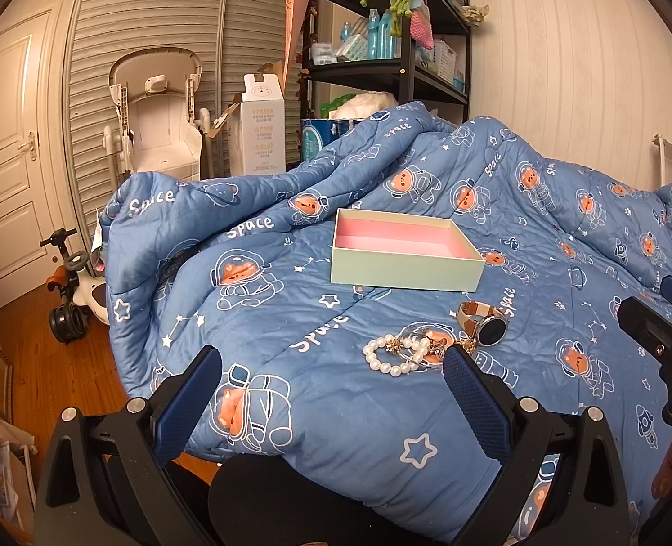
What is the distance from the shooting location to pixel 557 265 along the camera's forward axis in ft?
1.34

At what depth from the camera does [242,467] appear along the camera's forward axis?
17.7 cm

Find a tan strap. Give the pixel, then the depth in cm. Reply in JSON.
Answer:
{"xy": [464, 320], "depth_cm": 27.8}

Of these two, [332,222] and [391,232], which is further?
[332,222]

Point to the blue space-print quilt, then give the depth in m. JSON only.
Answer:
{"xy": [332, 404], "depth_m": 0.191}

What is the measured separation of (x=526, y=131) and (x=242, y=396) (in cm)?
161.4

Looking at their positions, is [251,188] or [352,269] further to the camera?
[251,188]

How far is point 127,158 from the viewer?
0.86m

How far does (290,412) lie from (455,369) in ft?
0.45

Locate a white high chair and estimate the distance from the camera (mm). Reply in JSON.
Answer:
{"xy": [161, 121], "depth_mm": 1007}

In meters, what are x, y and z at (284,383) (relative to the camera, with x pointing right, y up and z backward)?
(-0.040, -0.087, -0.204)

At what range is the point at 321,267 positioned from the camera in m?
0.37

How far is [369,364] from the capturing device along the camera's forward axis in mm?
228

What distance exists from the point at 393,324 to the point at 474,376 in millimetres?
198

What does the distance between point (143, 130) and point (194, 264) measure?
3.899 feet

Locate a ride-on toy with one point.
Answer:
(75, 292)

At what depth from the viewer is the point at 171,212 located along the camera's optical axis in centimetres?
30.5

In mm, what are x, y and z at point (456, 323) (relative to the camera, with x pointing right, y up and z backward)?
(136, -57, -288)

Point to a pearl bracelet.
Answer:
[397,355]

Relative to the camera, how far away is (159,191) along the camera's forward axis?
0.30m

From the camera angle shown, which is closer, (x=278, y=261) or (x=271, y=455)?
(x=271, y=455)

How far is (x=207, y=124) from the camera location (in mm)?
1122

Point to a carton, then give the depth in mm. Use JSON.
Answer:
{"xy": [260, 125], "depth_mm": 606}
